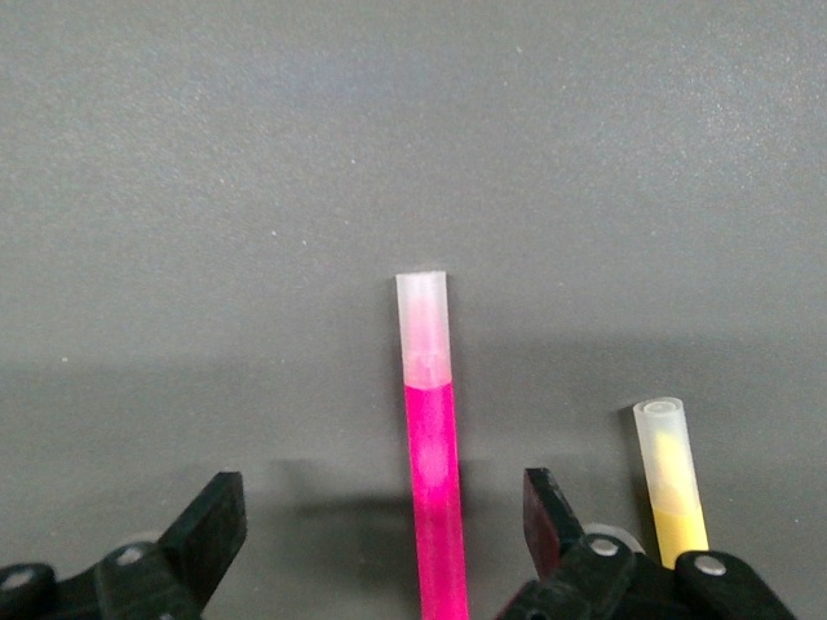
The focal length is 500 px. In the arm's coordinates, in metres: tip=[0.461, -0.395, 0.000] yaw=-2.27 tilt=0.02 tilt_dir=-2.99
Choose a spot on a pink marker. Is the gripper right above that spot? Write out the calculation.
Pink marker: at (432, 452)
Where the gripper would land: (386, 497)
Gap right in the image ≈ 0.015 m
Gap up in the image ≈ 0.019 m
Image right, in the arm's axes = (cos(yaw), sin(yaw)) = (cos(-2.27), sin(-2.27)) = (-0.644, -0.765)
Image up, in the arm's axes = (-sin(yaw), cos(yaw)) = (0.765, -0.644)
Move = gap right · image right + gap up · image up = 0.015 · (-0.644, -0.765) + 0.019 · (0.765, -0.644) = (0.005, -0.024) m
New position = tip + move = (0.461, -0.395) + (0.005, -0.024) = (0.466, -0.419) m
Distance to move = √(0.005² + (-0.024)²) = 0.025 m
Lined up (within 0.02 m)? 0.025 ≥ 0.02, so no
